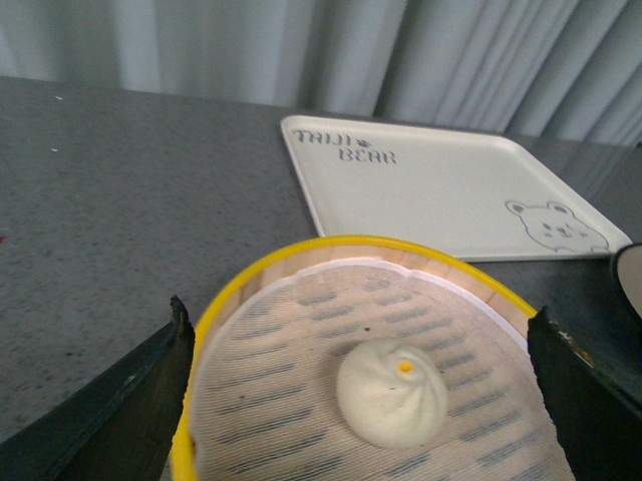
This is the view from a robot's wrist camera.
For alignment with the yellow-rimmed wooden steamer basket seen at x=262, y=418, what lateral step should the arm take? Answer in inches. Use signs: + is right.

-1.5

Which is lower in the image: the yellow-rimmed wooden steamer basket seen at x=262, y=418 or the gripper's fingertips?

the yellow-rimmed wooden steamer basket seen at x=262, y=418

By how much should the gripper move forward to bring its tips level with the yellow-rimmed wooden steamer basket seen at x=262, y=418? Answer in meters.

0.052

